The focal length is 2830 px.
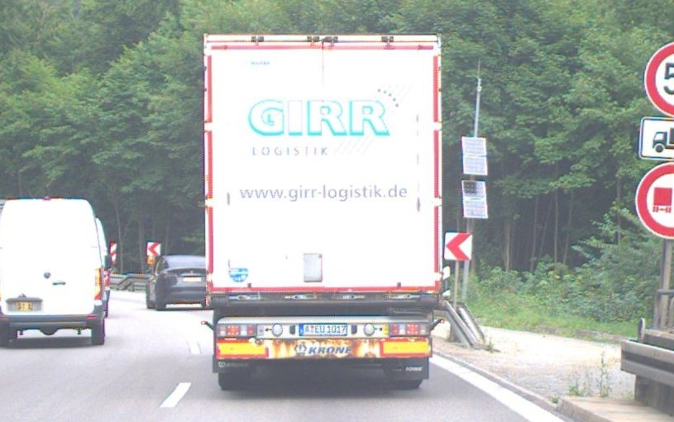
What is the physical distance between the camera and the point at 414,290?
29789 mm

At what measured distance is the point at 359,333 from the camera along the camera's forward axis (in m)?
30.2

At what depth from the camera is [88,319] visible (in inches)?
1944

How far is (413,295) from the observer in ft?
97.4

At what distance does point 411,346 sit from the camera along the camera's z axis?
3004cm

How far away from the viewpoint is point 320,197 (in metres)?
29.8
